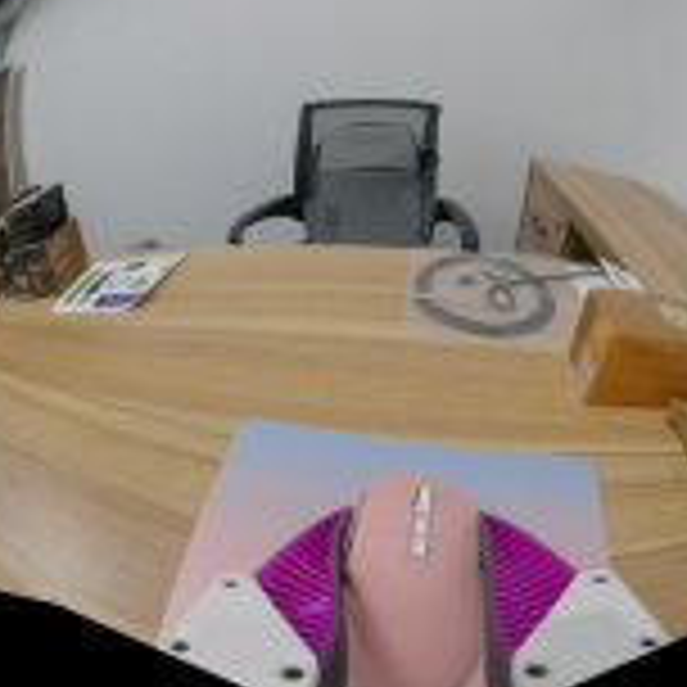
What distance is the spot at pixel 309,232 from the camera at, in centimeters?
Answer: Close to 104.6 cm.
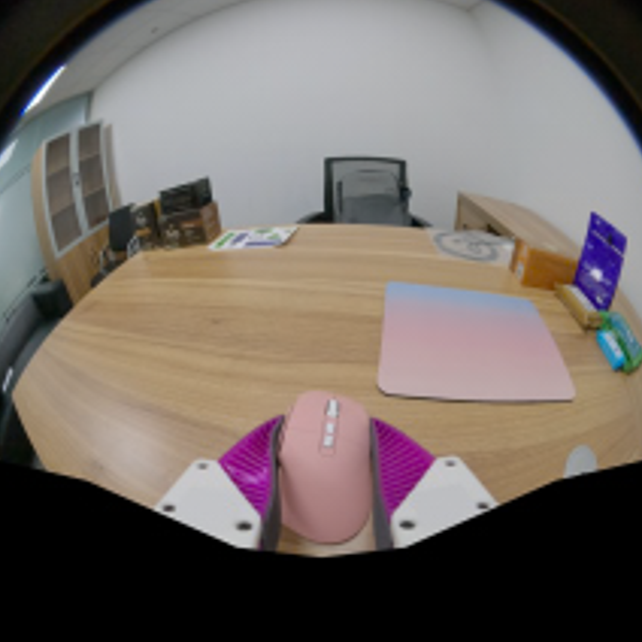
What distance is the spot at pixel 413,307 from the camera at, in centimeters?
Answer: Close to 34.2 cm.
